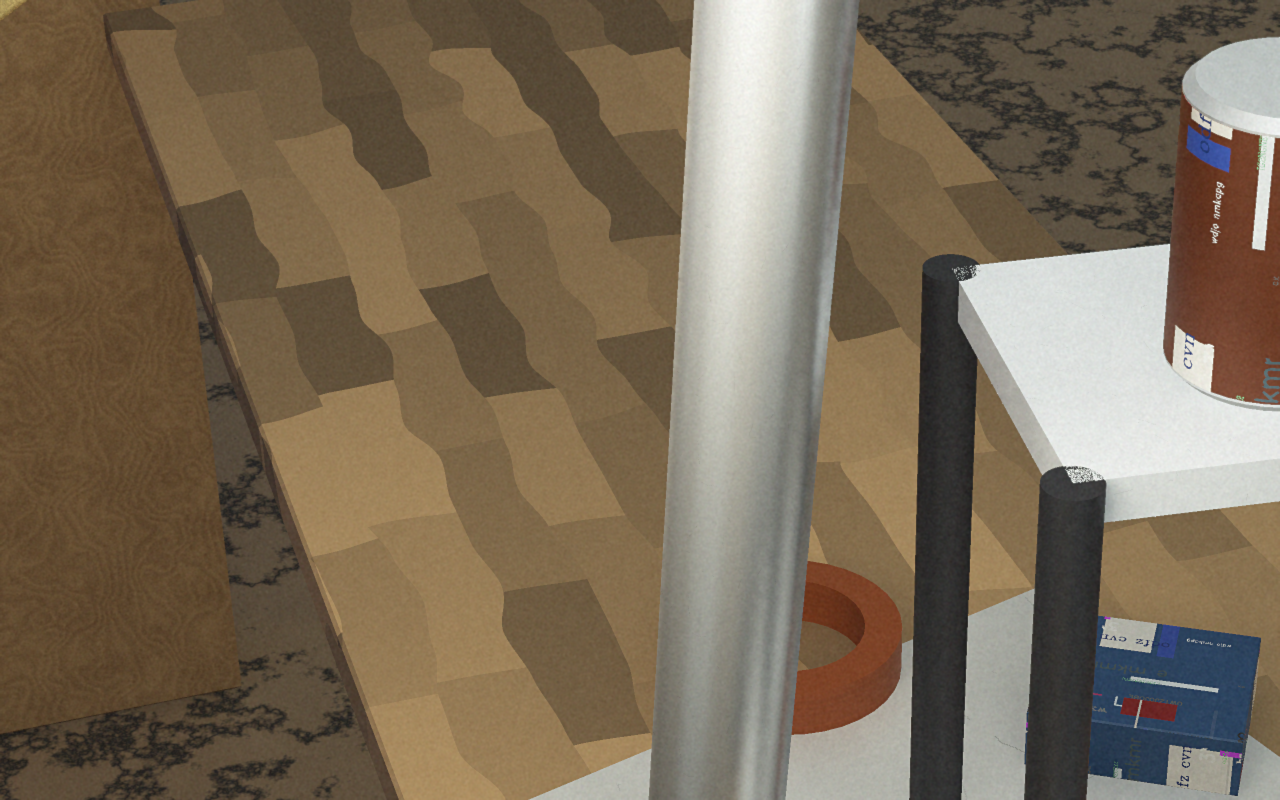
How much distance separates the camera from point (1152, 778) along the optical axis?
1.344 m

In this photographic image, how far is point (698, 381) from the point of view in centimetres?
90.1

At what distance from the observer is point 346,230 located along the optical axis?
6.033ft

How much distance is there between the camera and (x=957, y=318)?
3.617 ft

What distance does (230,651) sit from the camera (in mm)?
2546

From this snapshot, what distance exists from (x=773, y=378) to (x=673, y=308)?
850mm

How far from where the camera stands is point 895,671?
1.407 meters

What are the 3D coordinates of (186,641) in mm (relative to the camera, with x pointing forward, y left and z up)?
(2528, 389, -207)

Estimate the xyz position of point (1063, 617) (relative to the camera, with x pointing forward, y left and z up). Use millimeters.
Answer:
(988, -142, -73)

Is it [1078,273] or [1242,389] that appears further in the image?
[1078,273]

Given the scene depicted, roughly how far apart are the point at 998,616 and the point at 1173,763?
15.3 cm

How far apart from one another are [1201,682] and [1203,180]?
437 mm

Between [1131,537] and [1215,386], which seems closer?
[1215,386]

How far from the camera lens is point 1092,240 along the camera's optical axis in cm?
323.9

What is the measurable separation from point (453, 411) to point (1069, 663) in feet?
2.299

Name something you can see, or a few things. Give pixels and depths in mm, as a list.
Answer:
- box (1171, 704): 1345 mm

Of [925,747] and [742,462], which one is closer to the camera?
[742,462]

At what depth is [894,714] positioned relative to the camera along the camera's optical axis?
4.580 feet
